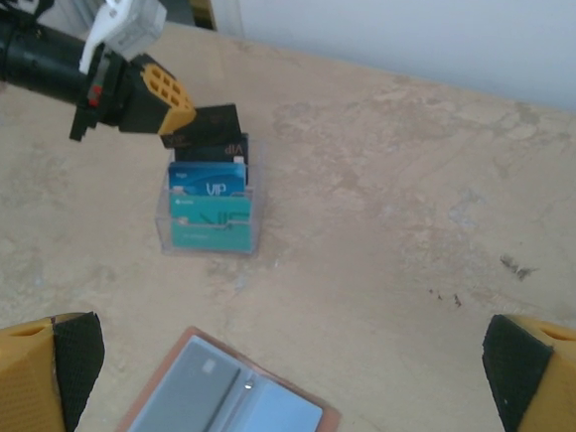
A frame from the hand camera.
1. How far forward of the tool tip is the card holder seen at (225, 397), along the tool axis? Use a full sentence.
The axial distance from the jaws to the card holder seen at (225, 397) is 14.8 centimeters.
2. How far forward of the tool tip is the black card seen at (211, 124), along the tool axis? Use a full sentence.
The axial distance from the jaws to the black card seen at (211, 124) is 32.4 centimeters.
3. How far forward of the tool tip is the credit cards seen at (209, 189), along the tool axis? Use a full sentence.
The axial distance from the jaws to the credit cards seen at (209, 189) is 31.5 centimeters.
4. Compared with the jaws, is the card holder seen at (225, 397) on the left or the right? Use a full sentence.
To center on the card holder seen at (225, 397), the arm must translate left.
5. Should the arm shift up or down, in the image from its camera, to be aimed at the card holder seen at (225, 397)? Use a full sentence.
For pointing at the card holder seen at (225, 397), the required shift in the wrist image is down.
6. Left/right offset of the credit cards seen at (209, 189) with respect to the end effector? Use a full sentence.
In the left-right direction, the credit cards seen at (209, 189) are displaced from the claw by 9.1 centimeters to the left.
